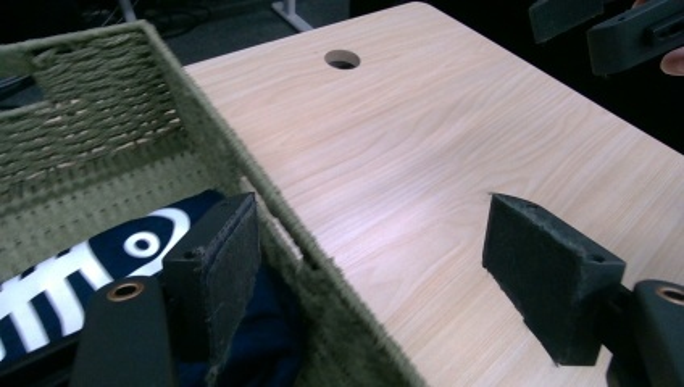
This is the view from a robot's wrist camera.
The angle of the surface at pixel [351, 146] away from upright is 90°.
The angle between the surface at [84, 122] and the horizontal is 88°.
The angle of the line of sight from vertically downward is 38°.
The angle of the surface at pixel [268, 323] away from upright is 65°.
